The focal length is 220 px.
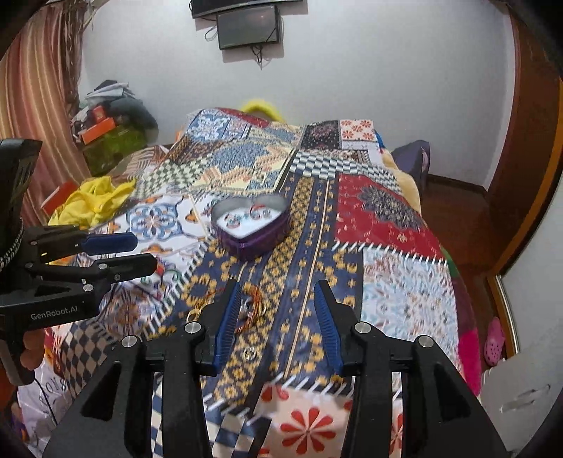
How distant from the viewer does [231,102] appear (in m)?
1.34

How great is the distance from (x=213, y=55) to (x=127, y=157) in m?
0.90

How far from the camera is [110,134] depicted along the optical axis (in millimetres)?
1153

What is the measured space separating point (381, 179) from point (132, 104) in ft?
5.91

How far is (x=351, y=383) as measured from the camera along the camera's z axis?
13.2cm

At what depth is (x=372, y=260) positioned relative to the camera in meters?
0.22

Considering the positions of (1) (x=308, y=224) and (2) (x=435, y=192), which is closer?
(1) (x=308, y=224)

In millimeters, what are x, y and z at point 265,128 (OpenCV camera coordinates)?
(-34, -399, 764)

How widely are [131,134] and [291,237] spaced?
180.4 cm

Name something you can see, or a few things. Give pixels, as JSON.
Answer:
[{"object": "loose reddish cord bracelet", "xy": [252, 307]}]

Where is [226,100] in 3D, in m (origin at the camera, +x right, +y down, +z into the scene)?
(-0.347, -0.951, 1.328)

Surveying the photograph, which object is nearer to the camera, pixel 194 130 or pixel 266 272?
pixel 266 272

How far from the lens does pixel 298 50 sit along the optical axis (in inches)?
39.86

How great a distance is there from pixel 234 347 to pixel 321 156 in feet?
1.30

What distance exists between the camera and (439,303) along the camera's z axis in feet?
0.57

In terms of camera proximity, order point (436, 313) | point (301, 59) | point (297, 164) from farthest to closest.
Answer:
point (301, 59)
point (297, 164)
point (436, 313)

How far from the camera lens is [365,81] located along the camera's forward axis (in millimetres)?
1073

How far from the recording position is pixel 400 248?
0.765 feet
